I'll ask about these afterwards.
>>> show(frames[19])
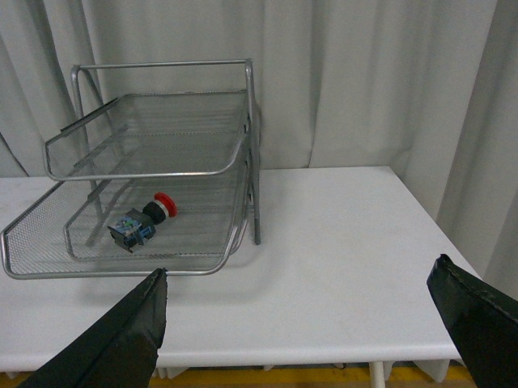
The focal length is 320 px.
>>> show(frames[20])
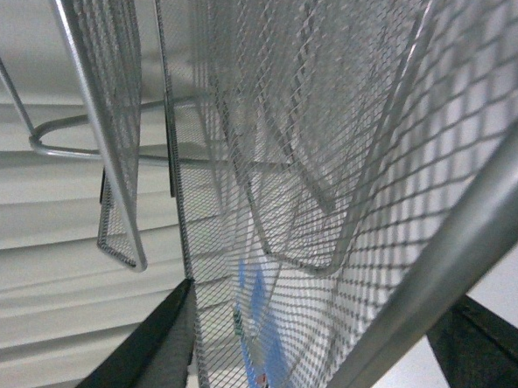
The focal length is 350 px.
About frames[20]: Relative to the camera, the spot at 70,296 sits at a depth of 26.8 inches.
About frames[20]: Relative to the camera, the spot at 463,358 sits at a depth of 3.3 inches.
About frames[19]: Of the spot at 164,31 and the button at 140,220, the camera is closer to the button at 140,220.
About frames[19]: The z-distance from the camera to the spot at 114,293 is 17.8 inches.
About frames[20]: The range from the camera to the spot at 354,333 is 4.1 inches.
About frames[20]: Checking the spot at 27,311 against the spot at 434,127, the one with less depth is the spot at 434,127.
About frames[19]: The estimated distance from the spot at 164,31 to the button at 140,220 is 15.5 inches.
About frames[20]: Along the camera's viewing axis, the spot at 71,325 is 29.2 inches out.
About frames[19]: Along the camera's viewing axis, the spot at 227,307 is 16.7 inches out.
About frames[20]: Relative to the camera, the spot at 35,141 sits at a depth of 13.1 inches.
